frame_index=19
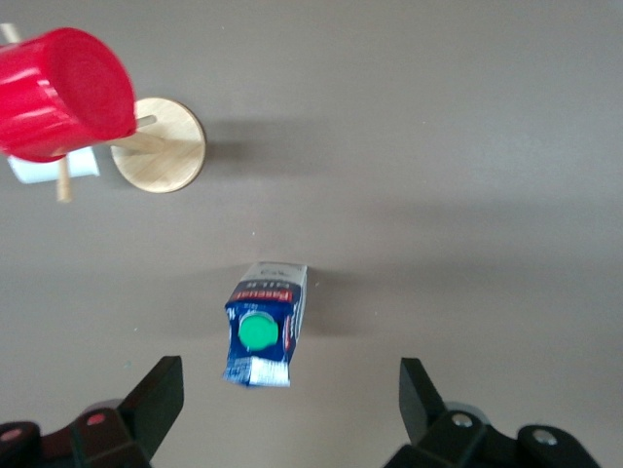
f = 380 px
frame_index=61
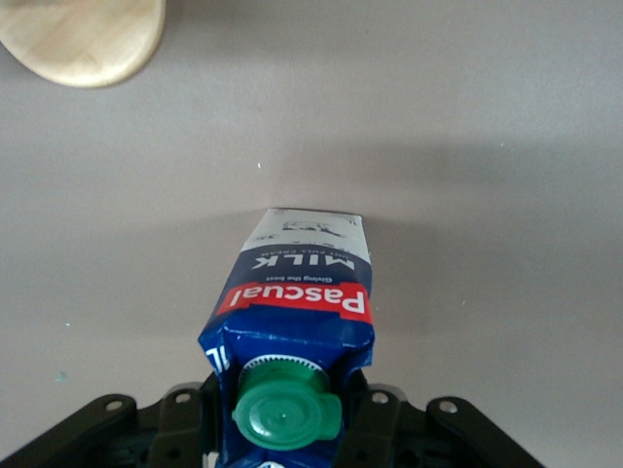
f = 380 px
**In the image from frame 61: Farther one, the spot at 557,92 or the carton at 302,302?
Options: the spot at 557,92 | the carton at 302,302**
the spot at 557,92

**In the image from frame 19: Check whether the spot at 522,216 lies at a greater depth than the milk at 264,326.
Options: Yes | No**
Yes

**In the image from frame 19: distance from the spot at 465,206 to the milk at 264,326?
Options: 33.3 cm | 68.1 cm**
33.3 cm

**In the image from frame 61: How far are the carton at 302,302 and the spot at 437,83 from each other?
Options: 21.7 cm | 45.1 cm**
21.7 cm

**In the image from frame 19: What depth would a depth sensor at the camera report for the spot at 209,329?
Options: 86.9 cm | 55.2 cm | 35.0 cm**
55.2 cm

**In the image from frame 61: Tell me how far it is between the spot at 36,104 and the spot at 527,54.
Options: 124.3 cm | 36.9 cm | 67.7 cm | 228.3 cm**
36.9 cm

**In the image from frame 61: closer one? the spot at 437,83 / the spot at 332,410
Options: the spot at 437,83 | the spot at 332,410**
the spot at 332,410

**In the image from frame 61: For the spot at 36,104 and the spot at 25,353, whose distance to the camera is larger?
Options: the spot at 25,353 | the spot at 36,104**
the spot at 25,353

